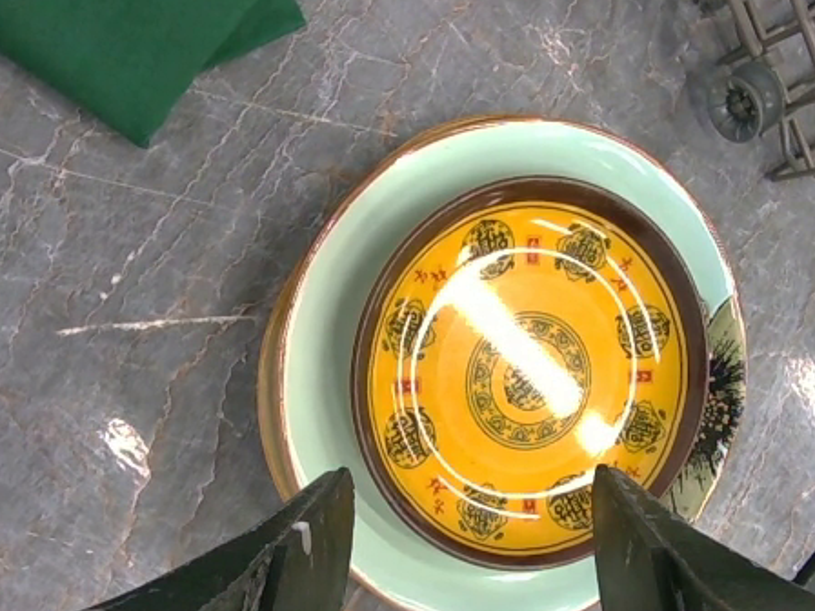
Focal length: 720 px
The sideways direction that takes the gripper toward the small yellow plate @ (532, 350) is right.
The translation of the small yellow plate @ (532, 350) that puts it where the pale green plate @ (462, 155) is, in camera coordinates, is 1.1 inches to the left, 2.7 inches up and 1.1 inches back.
